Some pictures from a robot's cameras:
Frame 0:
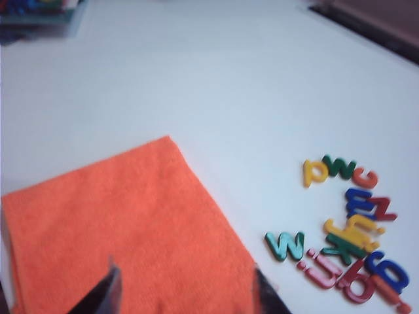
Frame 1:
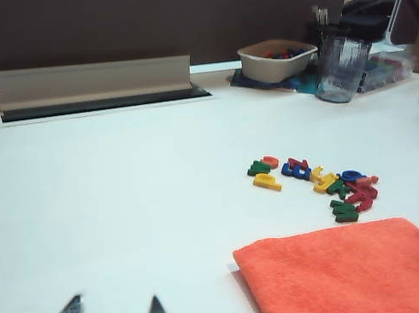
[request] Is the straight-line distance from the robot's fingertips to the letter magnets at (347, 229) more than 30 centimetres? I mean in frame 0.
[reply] nope
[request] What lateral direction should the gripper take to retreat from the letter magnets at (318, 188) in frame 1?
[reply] left
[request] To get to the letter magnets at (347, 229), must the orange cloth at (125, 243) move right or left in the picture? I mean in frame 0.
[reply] right
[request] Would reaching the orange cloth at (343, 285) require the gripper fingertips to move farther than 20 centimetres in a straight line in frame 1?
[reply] yep
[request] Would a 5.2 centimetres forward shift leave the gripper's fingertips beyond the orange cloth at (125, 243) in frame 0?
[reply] nope
